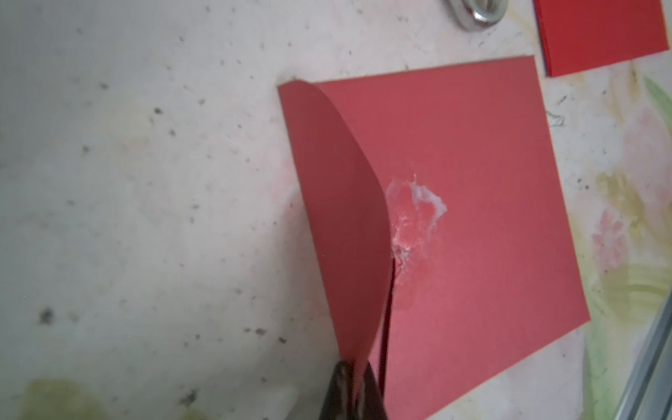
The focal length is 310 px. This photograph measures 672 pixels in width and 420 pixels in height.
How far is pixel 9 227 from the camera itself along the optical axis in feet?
0.232

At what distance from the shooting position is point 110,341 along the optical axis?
7.7 centimetres

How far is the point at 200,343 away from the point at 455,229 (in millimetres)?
90

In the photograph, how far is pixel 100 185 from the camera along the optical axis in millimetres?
76

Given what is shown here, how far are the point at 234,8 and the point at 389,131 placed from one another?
5.6cm

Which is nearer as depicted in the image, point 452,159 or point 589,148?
point 452,159

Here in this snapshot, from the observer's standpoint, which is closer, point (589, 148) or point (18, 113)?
point (18, 113)

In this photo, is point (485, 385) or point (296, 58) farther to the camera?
point (485, 385)

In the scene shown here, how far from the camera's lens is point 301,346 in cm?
9.4

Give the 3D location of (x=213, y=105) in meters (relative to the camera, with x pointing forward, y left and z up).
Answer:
(0.084, 0.033, 0.026)

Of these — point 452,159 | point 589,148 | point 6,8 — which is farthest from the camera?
point 589,148

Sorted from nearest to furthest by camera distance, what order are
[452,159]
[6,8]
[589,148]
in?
[6,8], [452,159], [589,148]

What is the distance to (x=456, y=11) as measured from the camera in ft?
0.359

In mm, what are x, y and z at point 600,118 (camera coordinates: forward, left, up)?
(147, -133, 43)

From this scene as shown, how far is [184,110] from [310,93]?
3.3 cm

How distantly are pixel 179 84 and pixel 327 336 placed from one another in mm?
78

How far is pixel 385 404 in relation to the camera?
10.4 cm

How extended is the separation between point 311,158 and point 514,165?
90 mm

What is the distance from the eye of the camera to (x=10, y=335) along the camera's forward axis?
0.071m

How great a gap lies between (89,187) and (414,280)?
0.312 ft

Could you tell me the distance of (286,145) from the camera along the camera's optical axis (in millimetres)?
92

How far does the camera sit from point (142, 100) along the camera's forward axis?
0.079m

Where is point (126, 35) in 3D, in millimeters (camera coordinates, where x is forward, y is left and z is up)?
(77, 51, 40)
